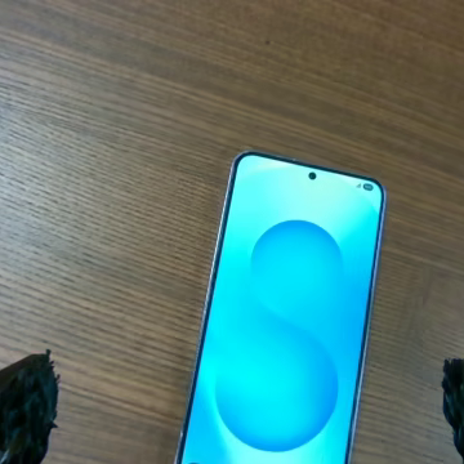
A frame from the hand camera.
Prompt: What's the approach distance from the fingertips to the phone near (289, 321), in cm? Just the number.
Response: 7.1

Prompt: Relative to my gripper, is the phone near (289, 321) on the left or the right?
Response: right

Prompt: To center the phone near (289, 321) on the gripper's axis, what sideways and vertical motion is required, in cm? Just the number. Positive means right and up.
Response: [1.4, -3.9]

